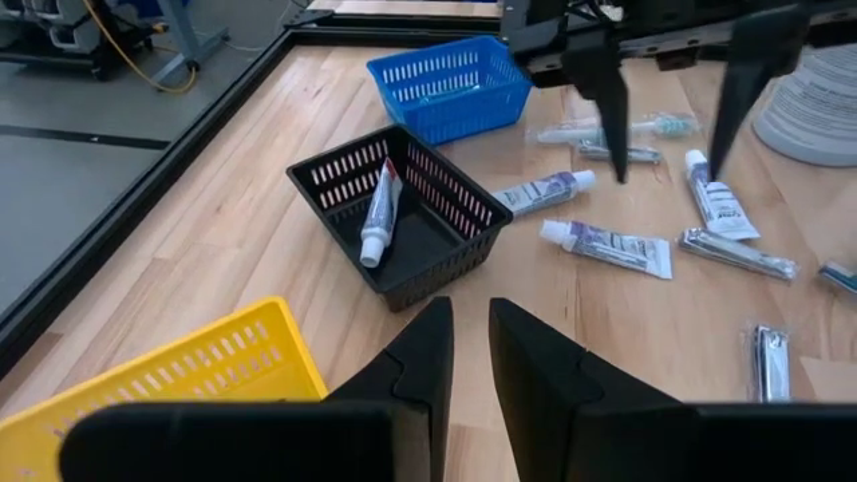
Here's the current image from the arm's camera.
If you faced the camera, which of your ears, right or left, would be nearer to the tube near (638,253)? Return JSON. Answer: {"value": "left"}
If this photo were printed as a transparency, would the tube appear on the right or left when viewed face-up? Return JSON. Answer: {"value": "right"}
